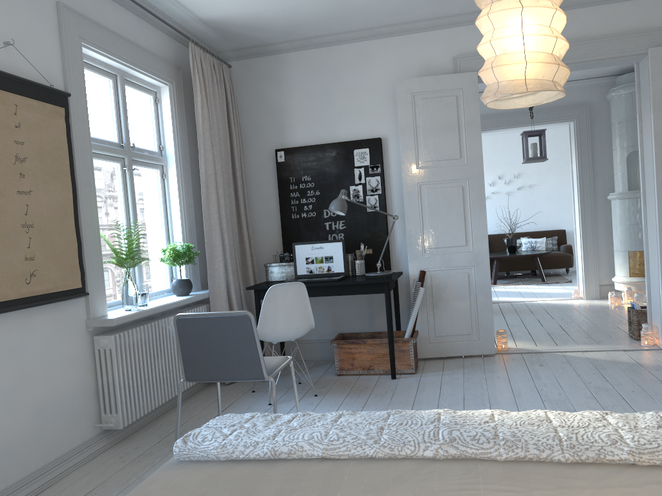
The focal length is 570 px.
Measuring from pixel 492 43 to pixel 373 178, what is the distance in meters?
2.79

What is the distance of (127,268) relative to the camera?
3534mm

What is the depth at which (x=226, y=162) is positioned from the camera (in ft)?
15.6

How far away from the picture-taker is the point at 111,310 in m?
3.61

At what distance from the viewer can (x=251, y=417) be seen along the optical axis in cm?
176

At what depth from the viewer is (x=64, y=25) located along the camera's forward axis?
3.21 metres

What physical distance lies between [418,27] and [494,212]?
729 centimetres

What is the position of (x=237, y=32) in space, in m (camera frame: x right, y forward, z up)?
(-0.76, 4.68, 1.85)

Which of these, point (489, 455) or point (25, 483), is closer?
point (489, 455)

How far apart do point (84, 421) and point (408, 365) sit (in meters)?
2.31

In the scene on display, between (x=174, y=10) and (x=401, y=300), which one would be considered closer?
(x=174, y=10)

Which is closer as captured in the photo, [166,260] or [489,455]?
[489,455]

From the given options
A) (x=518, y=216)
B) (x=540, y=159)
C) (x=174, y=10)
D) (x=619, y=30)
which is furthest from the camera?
(x=518, y=216)

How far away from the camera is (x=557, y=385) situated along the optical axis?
3839 mm

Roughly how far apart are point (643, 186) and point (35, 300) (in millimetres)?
4557

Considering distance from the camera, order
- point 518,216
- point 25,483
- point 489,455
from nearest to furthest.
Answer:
point 489,455 < point 25,483 < point 518,216

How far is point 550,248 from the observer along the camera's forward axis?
10855 mm

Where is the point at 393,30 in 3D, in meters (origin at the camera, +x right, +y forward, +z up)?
(0.52, 4.79, 1.91)

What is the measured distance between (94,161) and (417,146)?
248 cm

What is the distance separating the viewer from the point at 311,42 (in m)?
4.94

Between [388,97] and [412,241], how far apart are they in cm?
126

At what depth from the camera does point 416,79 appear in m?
4.70

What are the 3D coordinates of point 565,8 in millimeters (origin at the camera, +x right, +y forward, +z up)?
(1853, 4533, 1977)
